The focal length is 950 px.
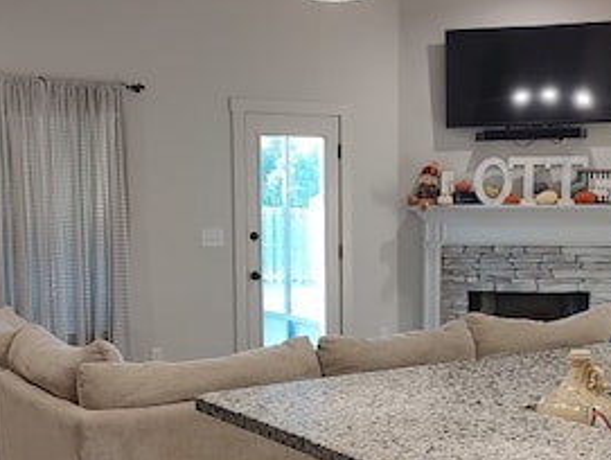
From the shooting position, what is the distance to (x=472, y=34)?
7.12 m

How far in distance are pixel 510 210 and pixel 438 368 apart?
16.9ft

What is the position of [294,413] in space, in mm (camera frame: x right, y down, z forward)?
(-19, 312, 1591)

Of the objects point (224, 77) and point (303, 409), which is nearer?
point (303, 409)

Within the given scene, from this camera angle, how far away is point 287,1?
6969 mm

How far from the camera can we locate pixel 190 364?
3071 millimetres

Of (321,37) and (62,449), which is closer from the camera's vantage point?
(62,449)

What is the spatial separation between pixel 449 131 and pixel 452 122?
0.44 feet

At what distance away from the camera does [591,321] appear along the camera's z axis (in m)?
3.67

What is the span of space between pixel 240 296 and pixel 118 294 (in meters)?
0.98

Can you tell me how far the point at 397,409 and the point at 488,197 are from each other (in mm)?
5691

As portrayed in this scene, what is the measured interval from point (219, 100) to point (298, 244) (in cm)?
121

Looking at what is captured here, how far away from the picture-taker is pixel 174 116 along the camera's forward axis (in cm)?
652

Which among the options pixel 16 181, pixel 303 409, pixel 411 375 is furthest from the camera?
pixel 16 181

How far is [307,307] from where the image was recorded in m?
7.15

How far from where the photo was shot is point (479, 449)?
1336mm

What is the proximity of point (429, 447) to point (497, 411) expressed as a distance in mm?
271

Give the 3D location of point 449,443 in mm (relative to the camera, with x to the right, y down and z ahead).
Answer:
(214, 315, 1380)

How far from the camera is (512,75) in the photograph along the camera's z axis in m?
7.05

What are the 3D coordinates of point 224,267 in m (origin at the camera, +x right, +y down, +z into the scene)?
(-0.58, 0.27, 6.76)

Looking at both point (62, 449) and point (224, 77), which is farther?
point (224, 77)

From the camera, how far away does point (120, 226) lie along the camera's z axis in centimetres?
618

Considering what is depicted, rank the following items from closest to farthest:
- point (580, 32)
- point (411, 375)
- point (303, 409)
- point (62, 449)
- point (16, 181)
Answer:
point (303, 409), point (411, 375), point (62, 449), point (16, 181), point (580, 32)
